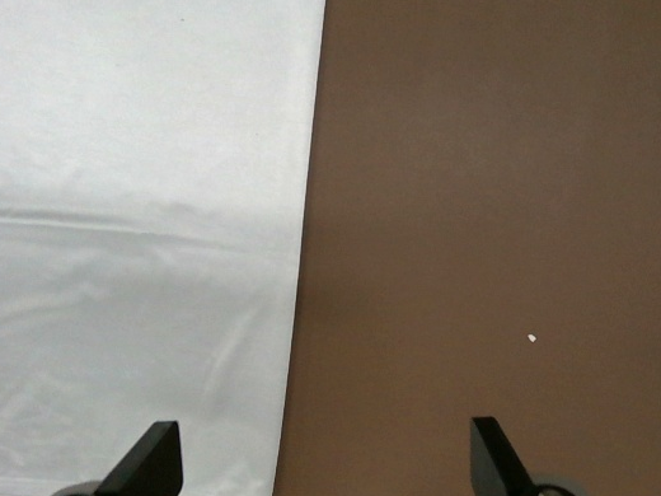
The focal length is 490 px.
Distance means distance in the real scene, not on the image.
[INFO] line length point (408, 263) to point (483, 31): 27.6 cm.
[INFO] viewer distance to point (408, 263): 58.0 cm.
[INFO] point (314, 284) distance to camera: 59.2 cm.
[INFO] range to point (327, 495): 63.2 cm.
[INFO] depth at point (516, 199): 56.0 cm.
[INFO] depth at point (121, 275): 60.6 cm.
